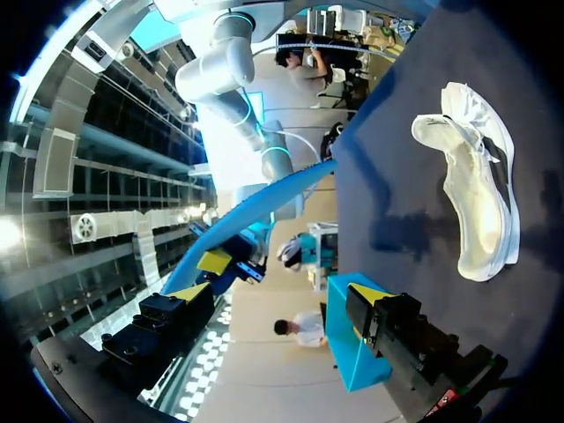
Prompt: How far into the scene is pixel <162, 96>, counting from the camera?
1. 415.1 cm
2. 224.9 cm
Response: 1.

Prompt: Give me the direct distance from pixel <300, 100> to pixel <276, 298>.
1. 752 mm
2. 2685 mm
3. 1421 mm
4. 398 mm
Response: 2.

